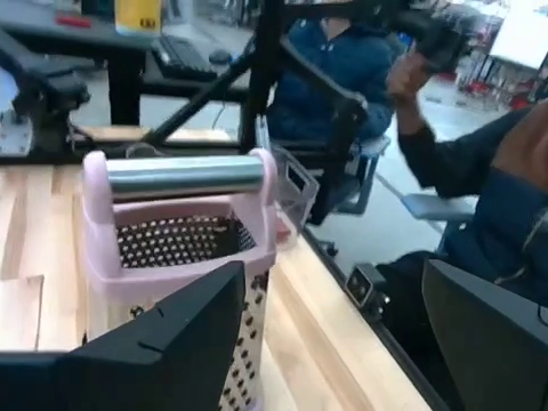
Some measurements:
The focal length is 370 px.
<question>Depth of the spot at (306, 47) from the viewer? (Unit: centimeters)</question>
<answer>122.4</answer>
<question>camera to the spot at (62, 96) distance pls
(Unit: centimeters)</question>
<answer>60.5</answer>
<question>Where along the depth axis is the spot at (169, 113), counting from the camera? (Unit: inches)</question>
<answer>42.1</answer>
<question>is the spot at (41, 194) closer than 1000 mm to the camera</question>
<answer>yes</answer>
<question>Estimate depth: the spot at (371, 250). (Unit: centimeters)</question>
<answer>178.2</answer>
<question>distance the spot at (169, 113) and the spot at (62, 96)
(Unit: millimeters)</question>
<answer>474</answer>
